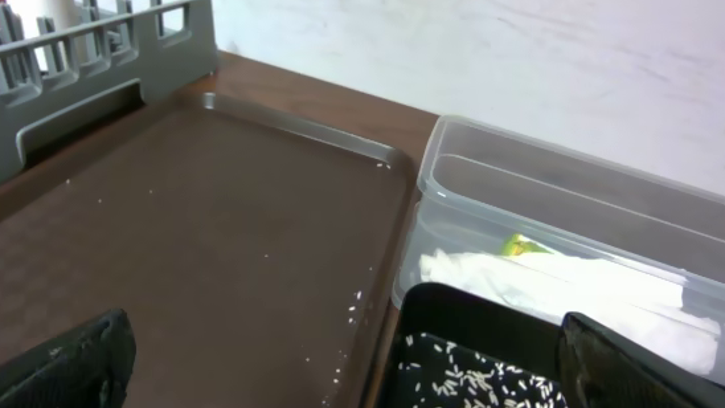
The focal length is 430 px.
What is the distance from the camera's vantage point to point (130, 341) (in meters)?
0.09

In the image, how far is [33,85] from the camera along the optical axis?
1.109 feet

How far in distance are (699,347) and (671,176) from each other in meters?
0.35

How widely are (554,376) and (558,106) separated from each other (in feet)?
1.25

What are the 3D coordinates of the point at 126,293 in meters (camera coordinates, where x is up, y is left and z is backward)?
(-0.059, 0.155, -0.274)

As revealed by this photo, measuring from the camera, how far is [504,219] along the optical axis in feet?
0.88

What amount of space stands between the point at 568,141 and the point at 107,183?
21.30 inches

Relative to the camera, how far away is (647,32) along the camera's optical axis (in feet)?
1.60

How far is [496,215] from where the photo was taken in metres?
0.27

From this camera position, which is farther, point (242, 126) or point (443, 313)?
point (242, 126)

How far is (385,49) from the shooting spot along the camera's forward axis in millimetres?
578

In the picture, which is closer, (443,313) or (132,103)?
(443,313)

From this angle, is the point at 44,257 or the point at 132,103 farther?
the point at 132,103

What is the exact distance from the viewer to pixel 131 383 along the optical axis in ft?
0.76

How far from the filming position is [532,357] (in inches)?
11.34

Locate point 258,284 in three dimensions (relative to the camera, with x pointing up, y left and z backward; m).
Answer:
(-0.057, 0.074, -0.302)

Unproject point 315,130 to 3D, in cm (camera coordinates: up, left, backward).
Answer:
(8.2, 5.3, -47.6)

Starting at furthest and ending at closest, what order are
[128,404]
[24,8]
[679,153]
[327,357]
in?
[679,153]
[24,8]
[327,357]
[128,404]

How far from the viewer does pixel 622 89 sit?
52.7 centimetres

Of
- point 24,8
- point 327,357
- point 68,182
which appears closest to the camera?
point 327,357

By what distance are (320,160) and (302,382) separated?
0.24 meters

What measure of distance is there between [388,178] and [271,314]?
0.674 feet

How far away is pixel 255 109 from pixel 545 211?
32.1 centimetres
